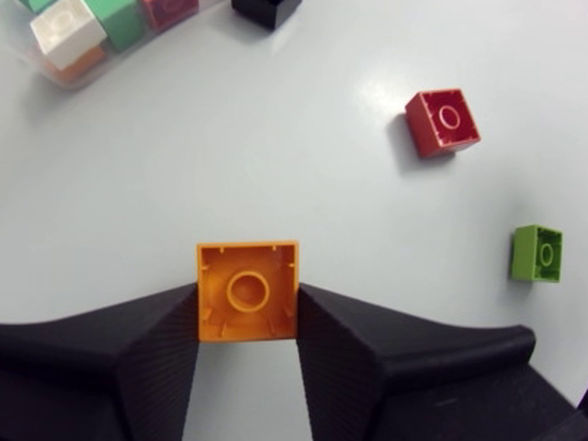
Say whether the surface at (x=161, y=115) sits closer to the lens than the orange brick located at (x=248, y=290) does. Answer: No.
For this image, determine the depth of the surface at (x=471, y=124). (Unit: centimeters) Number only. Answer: 15.7
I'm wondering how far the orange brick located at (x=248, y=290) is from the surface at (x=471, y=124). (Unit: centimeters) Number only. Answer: 14.5
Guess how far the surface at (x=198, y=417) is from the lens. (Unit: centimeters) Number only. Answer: 13.9
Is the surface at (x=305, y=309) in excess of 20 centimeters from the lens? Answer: No.
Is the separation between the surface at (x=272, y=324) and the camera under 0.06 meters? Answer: No.
